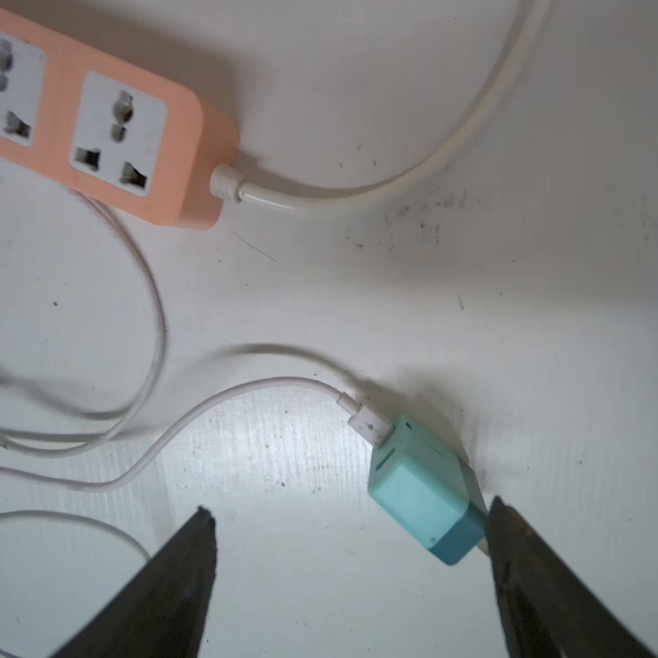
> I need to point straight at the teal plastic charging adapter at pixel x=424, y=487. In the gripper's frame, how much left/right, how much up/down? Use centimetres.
right: 2.8 centimetres, down: 2.7 centimetres
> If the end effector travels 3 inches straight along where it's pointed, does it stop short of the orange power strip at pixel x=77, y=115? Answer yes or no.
yes
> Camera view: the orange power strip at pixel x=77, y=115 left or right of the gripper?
left
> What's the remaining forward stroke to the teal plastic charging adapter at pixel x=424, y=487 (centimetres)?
3.7 centimetres
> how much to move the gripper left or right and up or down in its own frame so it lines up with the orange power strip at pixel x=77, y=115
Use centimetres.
left: 10.4 centimetres, up: 9.1 centimetres
